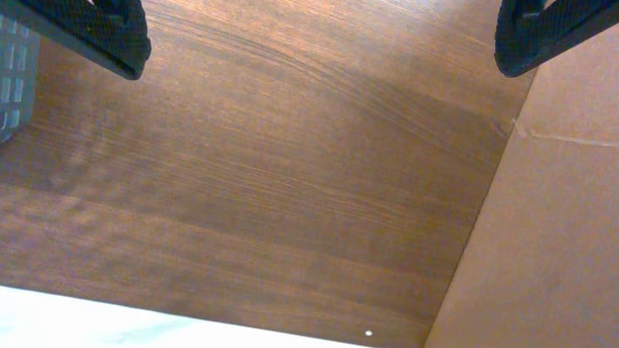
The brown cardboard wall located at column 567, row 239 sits 391 millimeters from the camera.
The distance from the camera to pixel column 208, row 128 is 453 millimeters.
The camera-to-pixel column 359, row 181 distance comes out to 503 millimeters.
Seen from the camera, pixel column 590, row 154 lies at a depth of 391 millimeters.
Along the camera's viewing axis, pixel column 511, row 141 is 521 millimeters out.
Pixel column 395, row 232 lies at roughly 531 millimeters from the camera.
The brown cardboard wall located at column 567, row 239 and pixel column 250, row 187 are 406 millimeters apart.
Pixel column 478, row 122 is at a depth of 511 millimeters.
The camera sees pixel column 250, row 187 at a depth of 480 millimeters.
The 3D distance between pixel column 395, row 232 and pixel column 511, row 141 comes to 232 millimeters.
